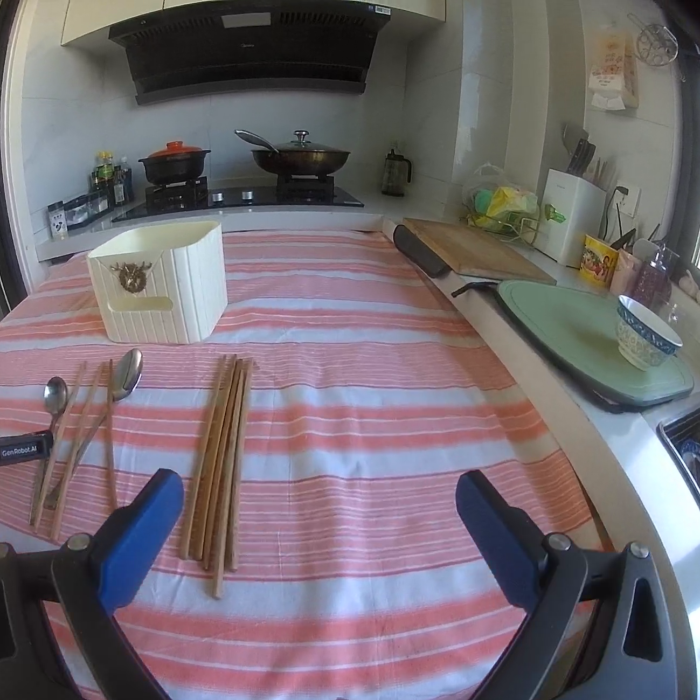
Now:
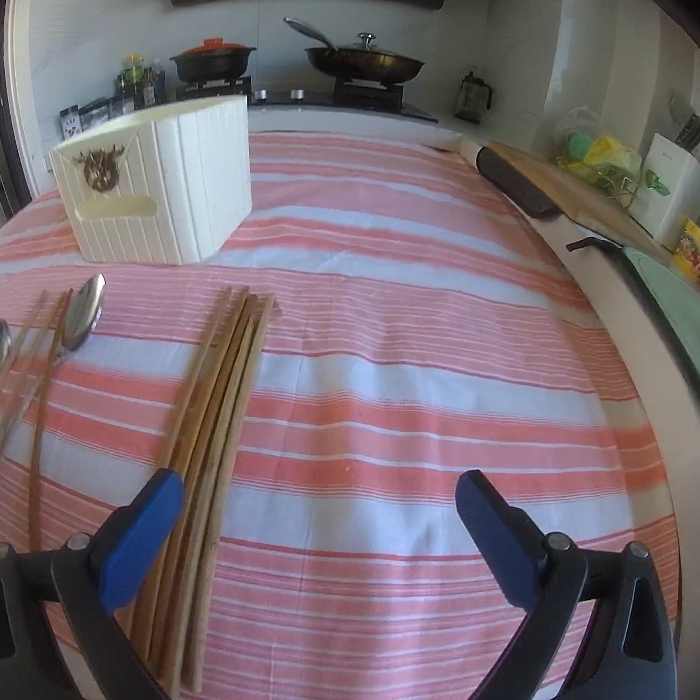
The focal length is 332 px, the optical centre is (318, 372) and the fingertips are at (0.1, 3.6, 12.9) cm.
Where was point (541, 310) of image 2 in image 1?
[433, 342]
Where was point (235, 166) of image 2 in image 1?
[218, 274]
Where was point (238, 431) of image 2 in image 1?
[244, 428]
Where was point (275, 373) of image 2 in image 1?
[260, 399]
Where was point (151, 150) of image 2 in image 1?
[170, 266]
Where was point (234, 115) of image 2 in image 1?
[215, 237]
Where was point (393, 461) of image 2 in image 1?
[332, 433]
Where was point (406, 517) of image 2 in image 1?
[343, 459]
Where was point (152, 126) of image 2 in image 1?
[171, 251]
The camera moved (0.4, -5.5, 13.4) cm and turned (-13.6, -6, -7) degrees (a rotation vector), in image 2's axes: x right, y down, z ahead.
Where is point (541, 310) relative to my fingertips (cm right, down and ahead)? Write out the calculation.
In image 1: (433, 342)
Lens distortion: too large to triangulate
Depth ≈ 23.7 cm
Right of the camera ≈ 19.4 cm
Down from the camera ≈ -5.4 cm
Offset = (right, down, depth) − fingertips = (19.4, -5.4, 23.7) − (0.1, 3.6, 12.9) = (19.3, -9.0, 10.8) cm
Between the fingers? no
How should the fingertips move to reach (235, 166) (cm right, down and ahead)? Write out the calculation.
In image 1: (218, 274)
Lens distortion: too large to triangulate
Depth ≈ 23.7 cm
Right of the camera ≈ -7.1 cm
Down from the camera ≈ -17.5 cm
Offset = (right, down, depth) − fingertips = (-7.1, -17.5, 23.7) − (0.1, 3.6, 12.9) = (-7.2, -21.1, 10.8) cm
Between the fingers? no
